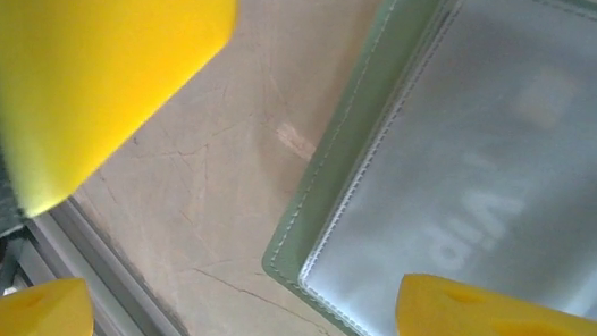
Gripper-view vertical move to the aluminium rail seen at (123, 314) ... down
TCP to the sleeve seen at (479, 211) along tool axis ... 1.8 centimeters
depth at the aluminium rail seen at (123, 314) ... 21.0 centimeters
the sleeve seen at (479, 211) left or right of hand ... right
